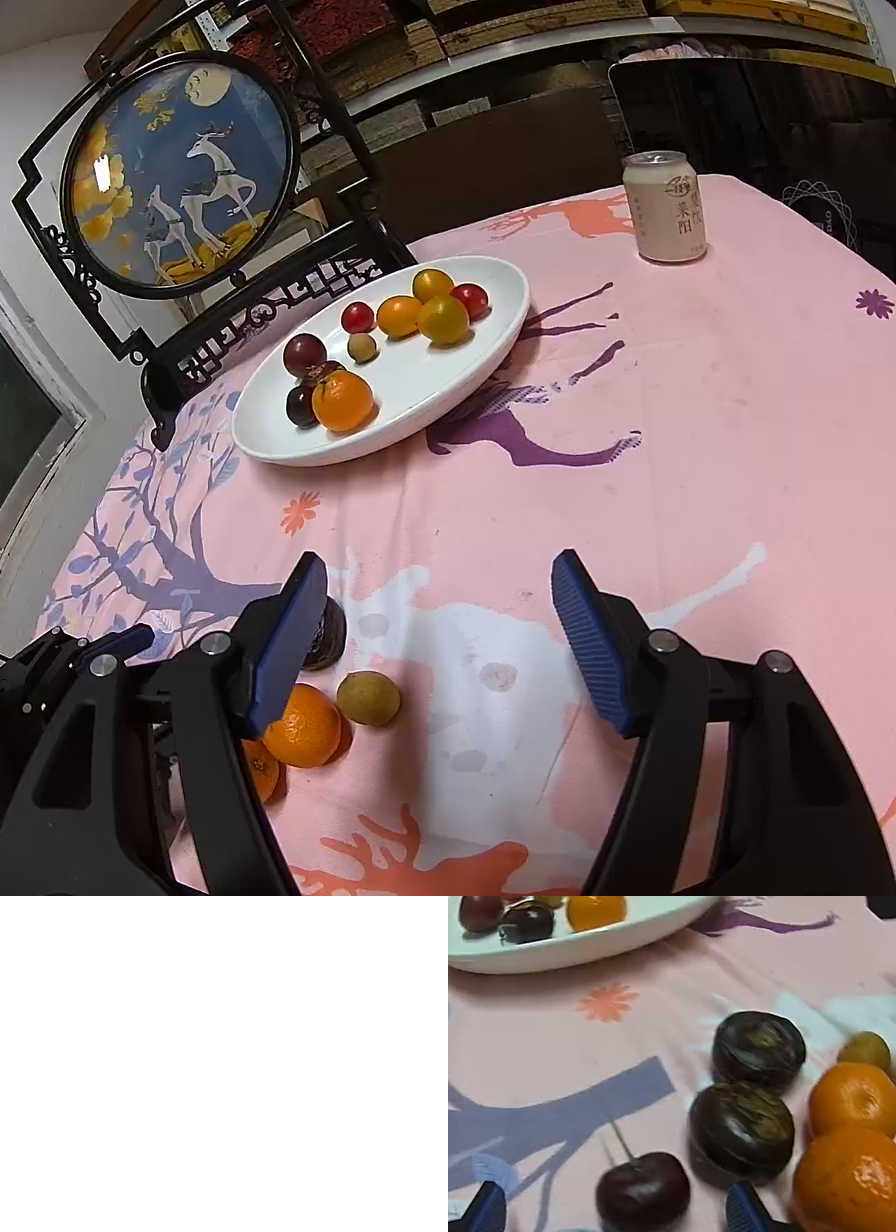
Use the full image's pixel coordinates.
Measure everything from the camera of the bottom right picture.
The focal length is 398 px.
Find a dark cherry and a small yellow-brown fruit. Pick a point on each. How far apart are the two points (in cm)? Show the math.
Dark cherry: pixel (642, 1197), depth: about 11.8 cm
Small yellow-brown fruit: pixel (865, 1051), depth: about 14.4 cm
Difference in the image plane: about 10.9 cm
Depth difference = 14.4 - 11.8 = 2.6 cm
Total distance = sqrt(difference in the image plane^2 + depth difference^2) = sqrt(10.9^2 + 2.6^2) = 11.2 cm
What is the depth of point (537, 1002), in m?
0.228
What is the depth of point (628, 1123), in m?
0.163
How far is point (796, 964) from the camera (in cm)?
22.0
